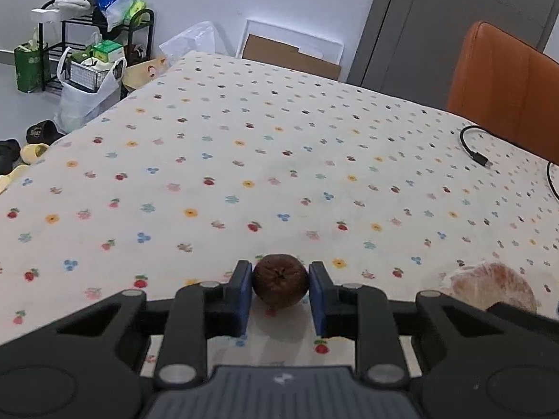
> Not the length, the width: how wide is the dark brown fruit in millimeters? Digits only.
23
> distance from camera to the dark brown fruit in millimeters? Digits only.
135
